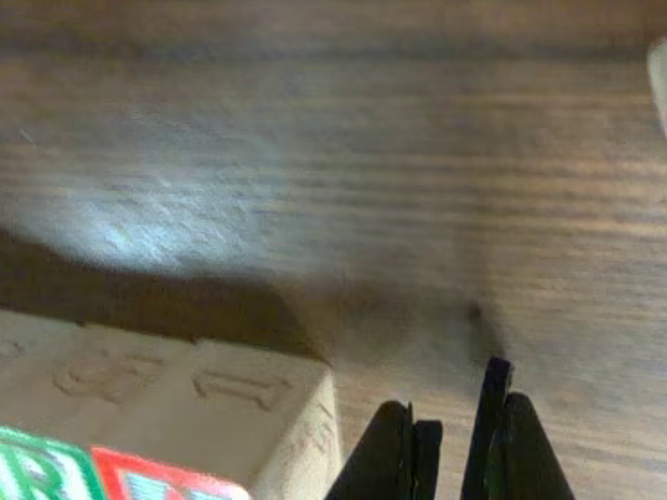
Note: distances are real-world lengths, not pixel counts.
How far would I have to move to get from the spot at (x=270, y=169) to the spot at (x=594, y=441) in a straight line?
About 0.074 m apart.
So how far away from us is the spot at (x=263, y=54) in this picture?
Estimated at 0.091 m.
Give me the depth of the spot at (x=403, y=200).
I'd estimate 0.093 m.
What's the distance from my viewpoint to the spot at (x=511, y=342)?
The spot at (x=511, y=342) sits about 0.097 m away.
Give me the depth of the spot at (x=270, y=169).
It's about 0.101 m away.
Checking: how far is the spot at (x=261, y=232) from my camera right now?
Close to 0.108 m.
Report the point-to-point distance between the spot at (x=186, y=65) and the spot at (x=511, y=342).
Approximately 0.071 m.
How far back from the lens is the spot at (x=186, y=65)?
Estimated at 0.098 m.
